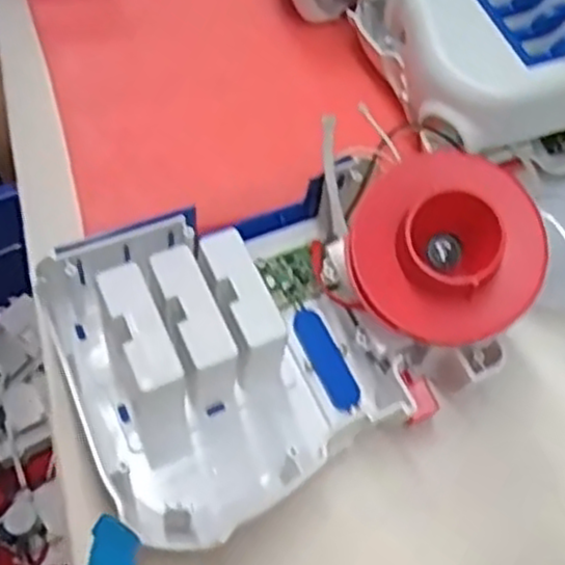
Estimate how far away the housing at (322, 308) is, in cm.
34.3
